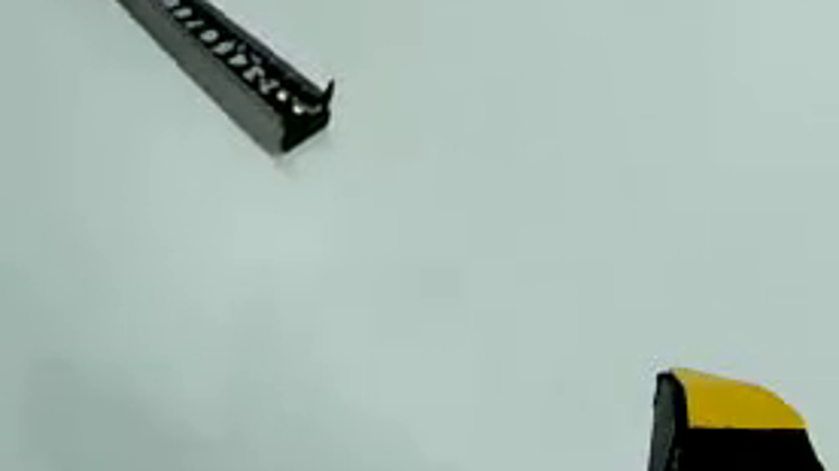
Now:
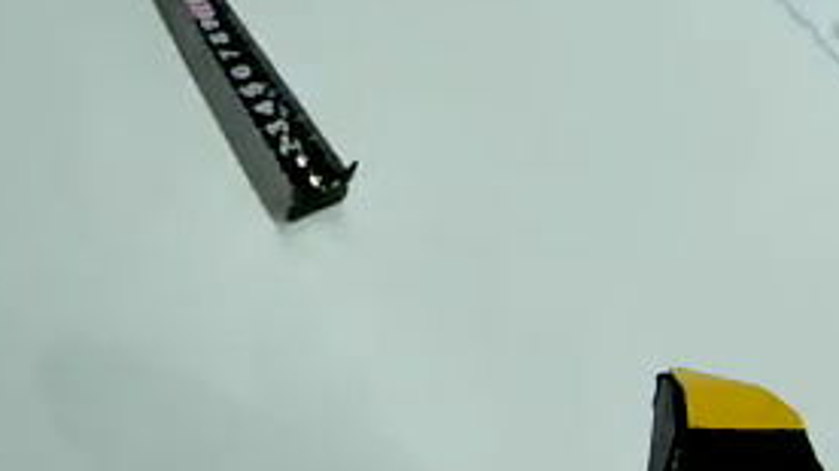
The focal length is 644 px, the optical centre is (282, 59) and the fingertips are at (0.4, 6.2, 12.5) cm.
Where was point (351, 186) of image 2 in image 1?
[332, 107]
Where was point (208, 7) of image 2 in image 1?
out of view
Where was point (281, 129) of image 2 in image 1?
[257, 74]
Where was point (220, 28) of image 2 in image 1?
[181, 5]
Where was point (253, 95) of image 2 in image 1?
[226, 52]
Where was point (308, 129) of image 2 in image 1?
[282, 68]
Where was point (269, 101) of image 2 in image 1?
[240, 54]
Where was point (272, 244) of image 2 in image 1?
[266, 175]
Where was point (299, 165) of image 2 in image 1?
[281, 99]
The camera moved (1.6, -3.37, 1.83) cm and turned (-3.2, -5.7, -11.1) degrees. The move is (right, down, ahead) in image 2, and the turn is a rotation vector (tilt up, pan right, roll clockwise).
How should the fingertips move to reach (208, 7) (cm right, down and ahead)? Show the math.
Same point in image 1: out of view, so can't triangulate
Estimated depth ≈ 27.6 cm
Right of the camera = (x - centre x) * depth / focal length = (208 - 282) * 27.6 / 644 = -3.2 cm
Down from the camera = (y - centre y) * depth / focal length = (7 - 59) * 27.6 / 644 = -2.2 cm
From the fingertips = (right, down, depth) - fingertips = (-3.2, -2.2, 27.6) - (0.4, 6.2, 12.5) = (-3.6, -8.4, 15.1) cm
Would closing now pinch that exact spot? no
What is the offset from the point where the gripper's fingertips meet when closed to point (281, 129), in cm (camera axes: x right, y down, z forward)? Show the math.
Same point in image 1: (257, 74)
Lens distortion: small
Corrected for the turn = (257, 74) rotated by (3.2, 5.7, 11.1) degrees = (322, 39)
Shift in y = 39 - 129 = -90 px
Pixels from centre = 39 - 59 = -20 px
Depth = (focal length * move down - pixels from centre * move ahead) / shift = (644 * (-3.37) - (-20) * 1.83) / (-90) = (-2170.28 - (-36.6)) / (-90) = -2133.68 / (-90) = 23.7 cm
Right of the camera = (x - centre x) * depth / focal length = (281 - 282) * 23.7 / 644 = 0.0 cm
Down from the camera = (y - centre y) * depth / focal length = (129 - 59) * 23.7 / 644 = 2.6 cm
From the fingertips = (right, down, depth) - fingertips = (0.0, 2.6, 23.7) - (0.4, 6.2, 12.5) = (-0.4, -3.6, 11.2) cm
Would closing now pinch that exact spot? no
